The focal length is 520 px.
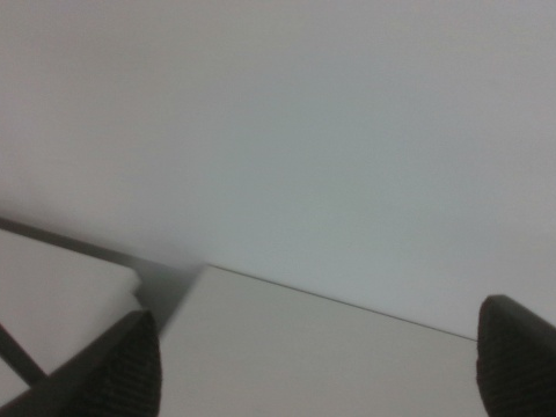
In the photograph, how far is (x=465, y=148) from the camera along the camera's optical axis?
1.311 feet

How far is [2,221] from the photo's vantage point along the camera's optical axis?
33.00 inches

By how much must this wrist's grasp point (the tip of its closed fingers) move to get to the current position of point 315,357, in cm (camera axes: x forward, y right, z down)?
(45.3, 2.9, 13.4)

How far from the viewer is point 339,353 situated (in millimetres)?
569

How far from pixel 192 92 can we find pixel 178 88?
14mm

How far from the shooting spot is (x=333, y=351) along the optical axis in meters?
0.573

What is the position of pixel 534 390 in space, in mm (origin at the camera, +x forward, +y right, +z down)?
(93, 47, 33)

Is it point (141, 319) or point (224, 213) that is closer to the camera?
point (141, 319)

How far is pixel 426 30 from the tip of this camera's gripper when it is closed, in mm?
286

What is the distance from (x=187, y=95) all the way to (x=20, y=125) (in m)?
0.255

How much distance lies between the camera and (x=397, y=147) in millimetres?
424

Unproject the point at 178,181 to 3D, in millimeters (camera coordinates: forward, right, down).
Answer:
(573, -106, -29)

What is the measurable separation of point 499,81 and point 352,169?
0.487 ft

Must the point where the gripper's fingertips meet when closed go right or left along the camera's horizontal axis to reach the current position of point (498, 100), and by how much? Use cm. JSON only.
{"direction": "right", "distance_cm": 14.3}

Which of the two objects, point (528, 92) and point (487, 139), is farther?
point (487, 139)

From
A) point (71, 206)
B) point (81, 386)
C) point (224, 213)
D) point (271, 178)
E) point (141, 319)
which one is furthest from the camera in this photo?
point (71, 206)

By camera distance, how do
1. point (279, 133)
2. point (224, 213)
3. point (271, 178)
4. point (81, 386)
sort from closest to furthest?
point (81, 386) → point (279, 133) → point (271, 178) → point (224, 213)

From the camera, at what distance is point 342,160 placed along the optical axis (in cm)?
45.8

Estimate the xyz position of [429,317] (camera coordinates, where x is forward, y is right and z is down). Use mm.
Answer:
(570, 167, 121)

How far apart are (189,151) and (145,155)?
0.062 m

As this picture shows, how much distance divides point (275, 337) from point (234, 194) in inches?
6.89

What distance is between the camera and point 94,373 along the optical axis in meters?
0.088

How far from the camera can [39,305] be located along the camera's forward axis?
27.19 inches

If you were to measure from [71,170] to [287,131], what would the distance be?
1.039 feet

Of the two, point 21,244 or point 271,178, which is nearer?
point 271,178

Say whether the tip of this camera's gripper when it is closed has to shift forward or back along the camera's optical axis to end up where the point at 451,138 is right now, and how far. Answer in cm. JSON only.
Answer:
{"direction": "forward", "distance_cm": 28.0}

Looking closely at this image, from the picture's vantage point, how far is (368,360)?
1.827 ft
